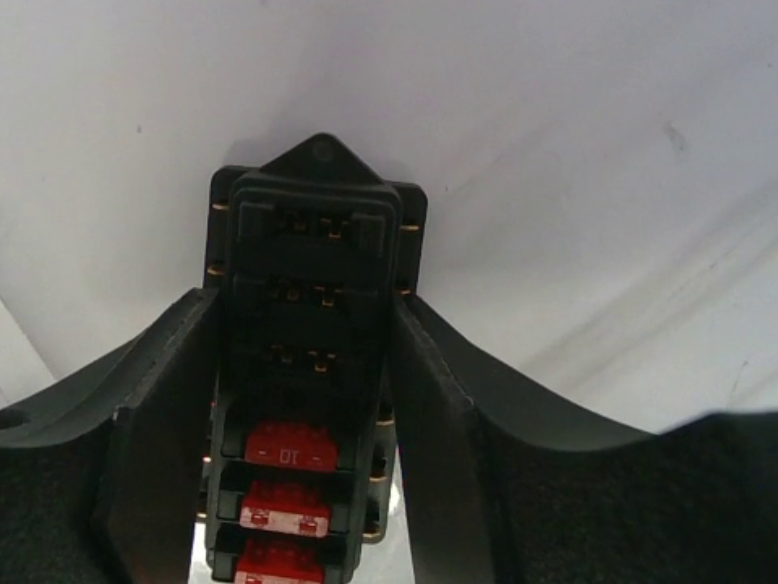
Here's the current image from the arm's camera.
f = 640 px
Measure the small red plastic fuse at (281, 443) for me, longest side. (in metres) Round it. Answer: About 0.02 metres, I think.
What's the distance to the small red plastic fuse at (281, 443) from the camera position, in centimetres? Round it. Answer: Roughly 14 centimetres.
